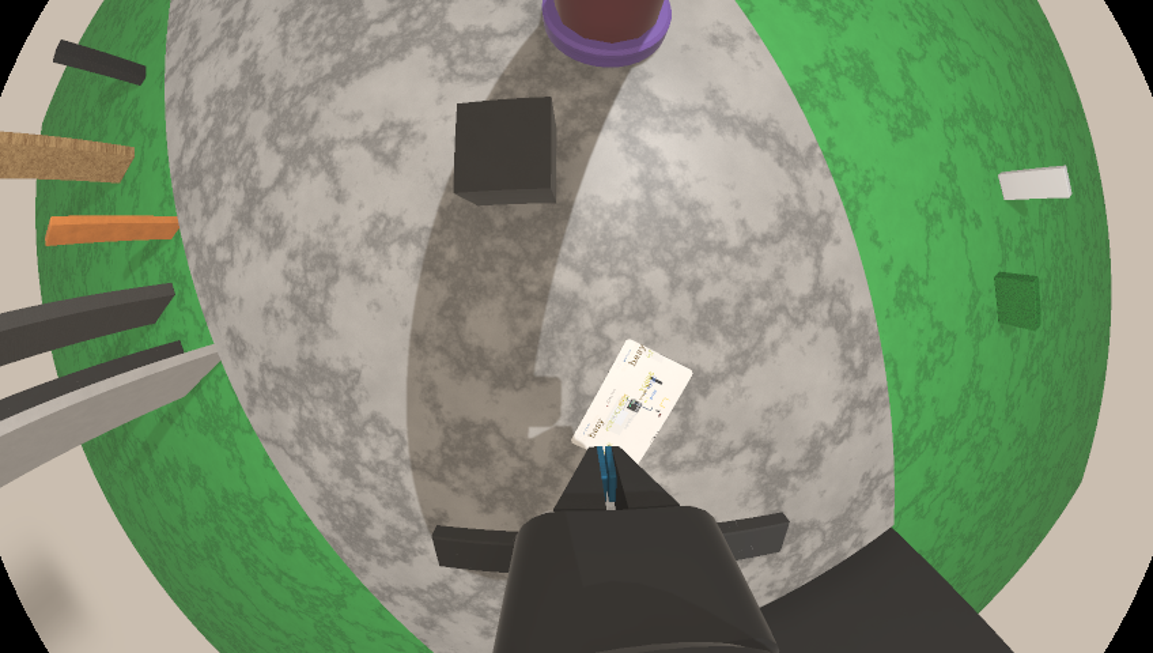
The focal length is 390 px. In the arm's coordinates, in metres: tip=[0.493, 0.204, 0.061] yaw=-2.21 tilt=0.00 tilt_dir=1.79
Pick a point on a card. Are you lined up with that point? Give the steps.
Card: pixel (632, 402)
Going straight down, the gripper lands at: (592, 372)
Offset right in the picture: about 0.029 m
Offset up in the picture: about -0.022 m
Picture right, in the arm's axes = (cos(yaw), sin(yaw)) = (cos(-2.21), sin(-2.21)) = (-0.597, -0.803)
Picture up, in the arm's axes = (-sin(yaw), cos(yaw)) = (0.803, -0.597)
Move = offset right * picture right + offset up * picture up = 0.029 * (-0.597, -0.803) + (-0.022) * (0.803, -0.597) = (-0.035, -0.010) m
Target = tip + move = (0.493, 0.204) + (-0.035, -0.010) = (0.458, 0.194) m
Distance to move = sqrt((-0.035)^2 + (-0.010)^2) = 0.036 m
Lined up (within 0.02 m)? 0.036 >= 0.02, so no
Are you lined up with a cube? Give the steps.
Cube: pixel (506, 151)
Going straight down, the gripper lands at: (592, 372)
Offset right in the picture: about -0.045 m
Offset up in the picture: about 0.135 m
Picture right, in the arm's axes = (cos(yaw), sin(yaw)) = (cos(-2.21), sin(-2.21)) = (-0.597, -0.803)
Picture up, in the arm's axes = (-sin(yaw), cos(yaw)) = (0.803, -0.597)
Move = offset right * picture right + offset up * picture up = -0.045 * (-0.597, -0.803) + 0.135 * (0.803, -0.597) = (0.135, -0.044) m
Target = tip + move = (0.493, 0.204) + (0.135, -0.044) = (0.628, 0.160) m
Distance to move = sqrt(0.135^2 + (-0.044)^2) = 0.142 m
Lined up (within 0.02 m)? 0.142 >= 0.02, so no
